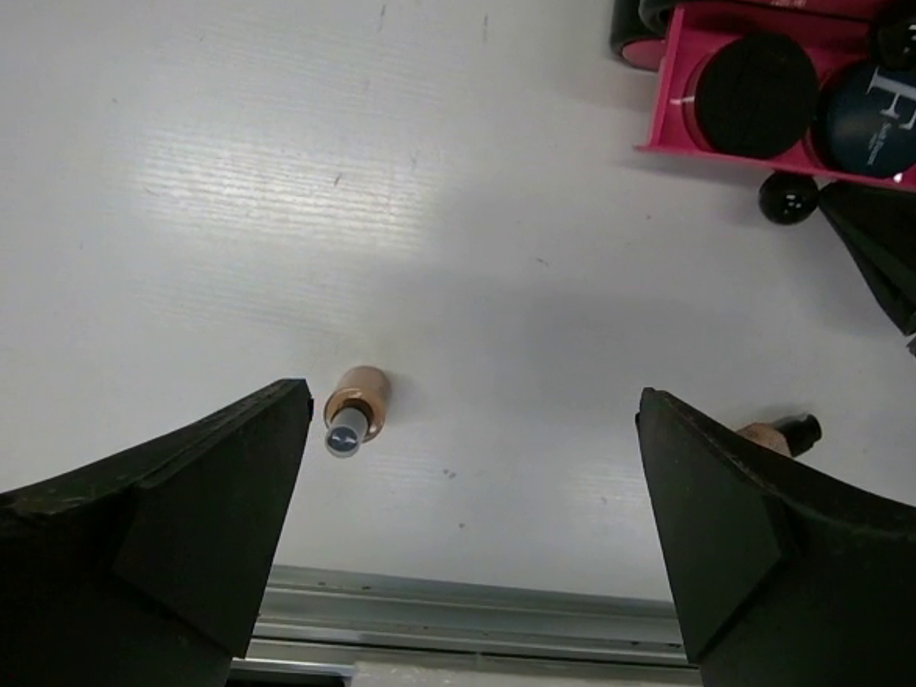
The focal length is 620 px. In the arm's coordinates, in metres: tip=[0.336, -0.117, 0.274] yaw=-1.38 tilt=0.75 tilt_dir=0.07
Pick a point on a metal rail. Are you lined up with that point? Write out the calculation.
Metal rail: pixel (464, 612)
Where the gripper would land if lowered straight down: (445, 299)
Offset right in the image ~ 0.013 m
Offset up in the image ~ -0.235 m
Image right, in the arm's axes = (cos(yaw), sin(yaw)) = (cos(-1.38), sin(-1.38)) = (0.190, -0.982)
Image up, in the arm's axes = (-sin(yaw), cos(yaw)) = (0.982, 0.190)
Move = offset right * image right + offset up * image up = 0.013 * (0.190, -0.982) + (-0.235) * (0.982, 0.190) = (-0.228, -0.057) m
Goal = tip + move = (0.336, -0.117) + (-0.228, -0.057) = (0.108, -0.174) m
Length of the move = sqrt((-0.228)**2 + (-0.057)**2) = 0.235 m
Lined up (within 0.02 m)? 0.235 >= 0.02, so no
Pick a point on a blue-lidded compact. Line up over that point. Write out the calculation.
Blue-lidded compact: pixel (879, 117)
Where the gripper would land if lowered straight down: (445, 299)
Offset right in the image ~ 0.224 m
Offset up in the image ~ 0.103 m
Image right, in the arm's axes = (cos(yaw), sin(yaw)) = (cos(-1.38), sin(-1.38)) = (0.190, -0.982)
Image up, in the arm's axes = (-sin(yaw), cos(yaw)) = (0.982, 0.190)
Move = offset right * image right + offset up * image up = 0.224 * (0.190, -0.982) + 0.103 * (0.982, 0.190) = (0.144, -0.200) m
Goal = tip + move = (0.336, -0.117) + (0.144, -0.200) = (0.480, -0.317) m
Length of the move = sqrt(0.144**2 + (-0.200)**2) = 0.246 m
Lined up before the move (within 0.02 m)? 0.246 >= 0.02, so no
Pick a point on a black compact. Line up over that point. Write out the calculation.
Black compact: pixel (756, 92)
Where the gripper would land if lowered straight down: (445, 299)
Offset right in the image ~ 0.154 m
Offset up in the image ~ 0.113 m
Image right, in the arm's axes = (cos(yaw), sin(yaw)) = (cos(-1.38), sin(-1.38)) = (0.190, -0.982)
Image up, in the arm's axes = (-sin(yaw), cos(yaw)) = (0.982, 0.190)
Move = offset right * image right + offset up * image up = 0.154 * (0.190, -0.982) + 0.113 * (0.982, 0.190) = (0.140, -0.130) m
Goal = tip + move = (0.336, -0.117) + (0.140, -0.130) = (0.476, -0.247) m
Length of the move = sqrt(0.140**2 + (-0.130)**2) = 0.191 m
Lined up before the move (within 0.02 m)? 0.191 >= 0.02, so no
